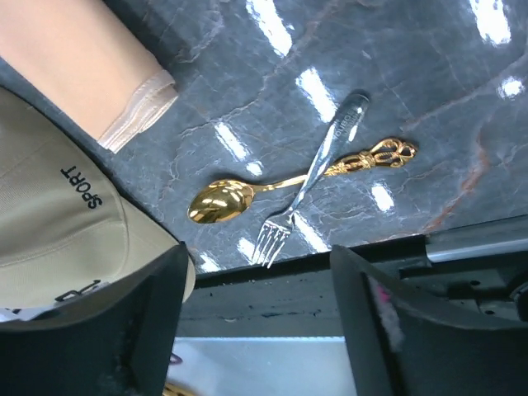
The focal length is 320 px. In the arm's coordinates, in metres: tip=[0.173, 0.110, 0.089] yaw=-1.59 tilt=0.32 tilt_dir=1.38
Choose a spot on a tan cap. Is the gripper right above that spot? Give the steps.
Tan cap: pixel (72, 235)
Where the gripper would land: (298, 144)
Error right in the picture ≈ -0.170 m
Error up in the picture ≈ -0.088 m
Picture right, in the arm's axes = (cos(yaw), sin(yaw)) = (cos(-1.59), sin(-1.59)) = (-0.019, -1.000)
Picture up, in the arm's axes = (-sin(yaw), cos(yaw)) = (1.000, -0.019)
Move = error right × picture right + error up × picture up = -0.170 × (-0.019, -1.000) + (-0.088) × (1.000, -0.019) = (-0.085, 0.172) m
New position = tip + move = (0.173, 0.110) + (-0.085, 0.172) = (0.088, 0.282) m
Length of the move = √((-0.085)² + 0.172²) = 0.192 m
Lined up (within 0.02 m)? 0.192 ≥ 0.02, so no
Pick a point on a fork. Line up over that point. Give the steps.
Fork: pixel (277, 227)
Where the gripper would land: (298, 144)
Error right in the picture ≈ -0.011 m
Error up in the picture ≈ -0.086 m
Picture right, in the arm's axes = (cos(yaw), sin(yaw)) = (cos(-1.59), sin(-1.59)) = (-0.019, -1.000)
Picture up, in the arm's axes = (-sin(yaw), cos(yaw)) = (1.000, -0.019)
Move = error right × picture right + error up × picture up = -0.011 × (-0.019, -1.000) + (-0.086) × (1.000, -0.019) = (-0.086, 0.013) m
New position = tip + move = (0.173, 0.110) + (-0.086, 0.013) = (0.087, 0.123) m
Length of the move = √((-0.086)² + 0.013²) = 0.087 m
Lined up before moving (within 0.02 m)? 0.087 ≥ 0.02, so no
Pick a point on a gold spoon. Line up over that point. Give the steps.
Gold spoon: pixel (228, 197)
Where the gripper would land: (298, 144)
Error right in the picture ≈ -0.047 m
Error up in the picture ≈ -0.050 m
Picture right, in the arm's axes = (cos(yaw), sin(yaw)) = (cos(-1.59), sin(-1.59)) = (-0.019, -1.000)
Picture up, in the arm's axes = (-sin(yaw), cos(yaw)) = (1.000, -0.019)
Move = error right × picture right + error up × picture up = -0.047 × (-0.019, -1.000) + (-0.050) × (1.000, -0.019) = (-0.049, 0.048) m
New position = tip + move = (0.173, 0.110) + (-0.049, 0.048) = (0.124, 0.158) m
Length of the move = √((-0.049)² + 0.048²) = 0.069 m
Lined up before moving (within 0.02 m)? 0.069 ≥ 0.02, so no
